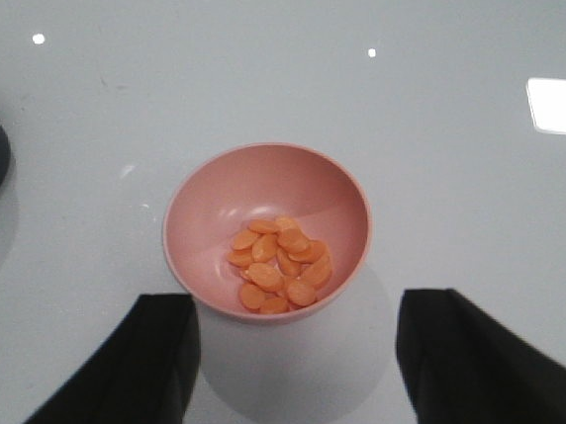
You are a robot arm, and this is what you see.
Is the ham at <278, 263> or is the point at <118, 406> the farther one from the camera? Answer in JSON.
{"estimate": "ham at <278, 263>"}
Is the point at <429, 209> or is the point at <50, 362> the farther one from the camera? Answer in JSON.
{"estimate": "point at <429, 209>"}
Is the pink bowl at <267, 230> or is the point at <184, 172> the farther one from the camera? Answer in JSON.
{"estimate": "point at <184, 172>"}
Is the point at <200, 108> or is the point at <283, 351> the farther one from the camera? Answer in JSON.
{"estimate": "point at <200, 108>"}
How much distance separates the camera from the point at <276, 55> in centimeters? Answer in JSON.
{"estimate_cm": 50.3}
